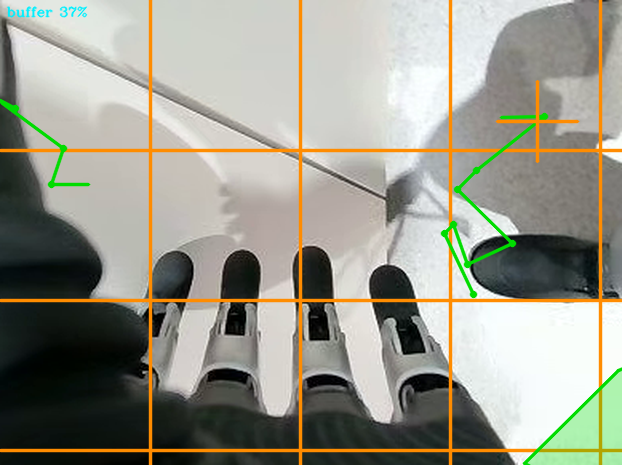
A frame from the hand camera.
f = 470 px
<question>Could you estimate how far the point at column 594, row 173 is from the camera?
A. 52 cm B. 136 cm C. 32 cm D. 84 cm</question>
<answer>A. 52 cm</answer>
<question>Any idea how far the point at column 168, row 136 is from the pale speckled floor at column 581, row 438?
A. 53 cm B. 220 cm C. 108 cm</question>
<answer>A. 53 cm</answer>
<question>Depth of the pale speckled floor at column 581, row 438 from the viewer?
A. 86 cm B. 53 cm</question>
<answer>B. 53 cm</answer>
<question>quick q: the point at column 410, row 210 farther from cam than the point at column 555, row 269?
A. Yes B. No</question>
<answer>A. Yes</answer>
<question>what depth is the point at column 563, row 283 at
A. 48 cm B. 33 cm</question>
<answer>A. 48 cm</answer>
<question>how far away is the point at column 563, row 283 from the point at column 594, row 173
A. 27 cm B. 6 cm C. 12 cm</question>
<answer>C. 12 cm</answer>
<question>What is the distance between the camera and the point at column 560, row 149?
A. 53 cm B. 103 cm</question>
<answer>A. 53 cm</answer>
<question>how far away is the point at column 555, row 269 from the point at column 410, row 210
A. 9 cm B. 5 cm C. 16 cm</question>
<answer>C. 16 cm</answer>
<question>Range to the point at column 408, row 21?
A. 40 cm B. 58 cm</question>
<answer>B. 58 cm</answer>
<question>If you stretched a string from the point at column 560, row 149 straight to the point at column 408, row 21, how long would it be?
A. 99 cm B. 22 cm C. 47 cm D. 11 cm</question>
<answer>B. 22 cm</answer>
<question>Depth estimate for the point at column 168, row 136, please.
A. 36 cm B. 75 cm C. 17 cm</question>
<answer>C. 17 cm</answer>
